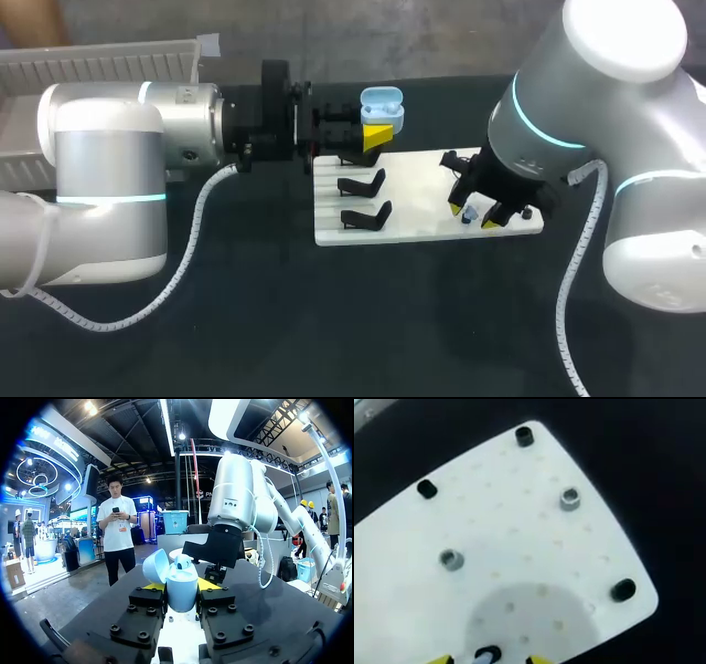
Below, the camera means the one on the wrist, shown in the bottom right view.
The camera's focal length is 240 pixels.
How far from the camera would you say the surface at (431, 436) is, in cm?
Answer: It's roughly 19.7 centimeters from the lens.
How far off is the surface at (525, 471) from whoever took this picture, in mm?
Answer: Somewhere near 156 millimeters.
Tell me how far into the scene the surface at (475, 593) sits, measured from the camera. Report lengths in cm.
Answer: Somewhere near 13.0 centimeters.
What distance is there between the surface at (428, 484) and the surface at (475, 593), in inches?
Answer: That's roughly 3.3 inches.
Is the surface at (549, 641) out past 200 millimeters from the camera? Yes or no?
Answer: No
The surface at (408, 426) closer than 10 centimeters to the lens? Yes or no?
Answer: No
